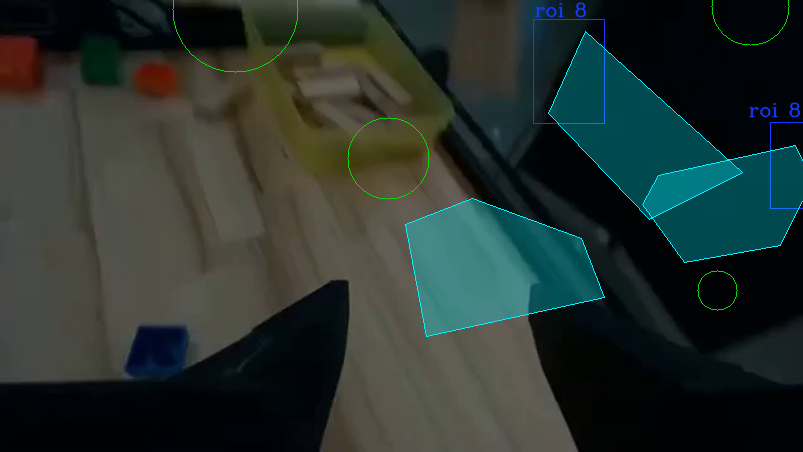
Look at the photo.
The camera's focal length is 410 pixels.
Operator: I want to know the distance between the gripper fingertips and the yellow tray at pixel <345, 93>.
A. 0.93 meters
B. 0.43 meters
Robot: B.
